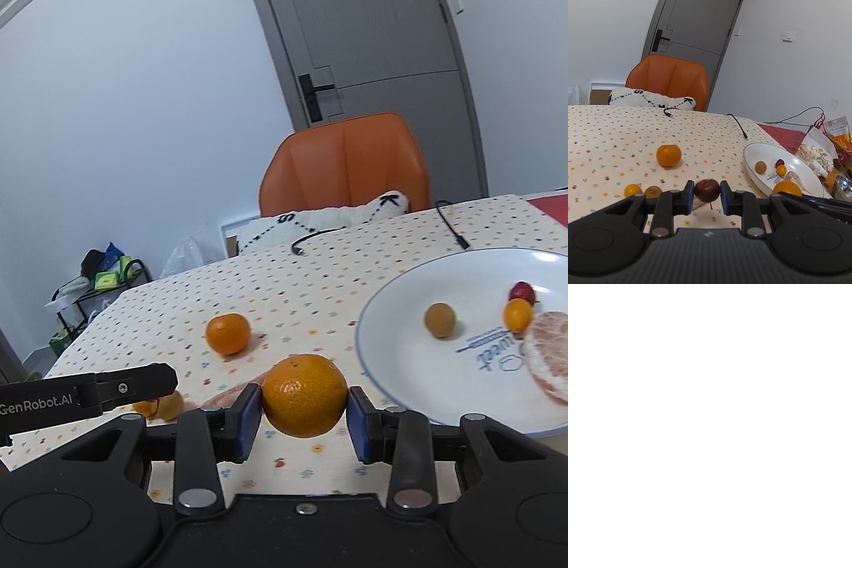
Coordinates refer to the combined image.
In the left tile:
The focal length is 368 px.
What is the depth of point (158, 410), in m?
0.28
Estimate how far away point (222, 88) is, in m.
1.49
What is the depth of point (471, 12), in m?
1.05
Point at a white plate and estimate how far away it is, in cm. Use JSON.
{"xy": [374, 300], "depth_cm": 28.2}
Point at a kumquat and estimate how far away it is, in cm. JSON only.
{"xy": [517, 314], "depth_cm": 23.6}
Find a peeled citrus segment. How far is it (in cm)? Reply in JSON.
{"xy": [562, 357], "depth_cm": 18.5}
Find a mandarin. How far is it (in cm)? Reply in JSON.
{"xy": [305, 395], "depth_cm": 12.3}
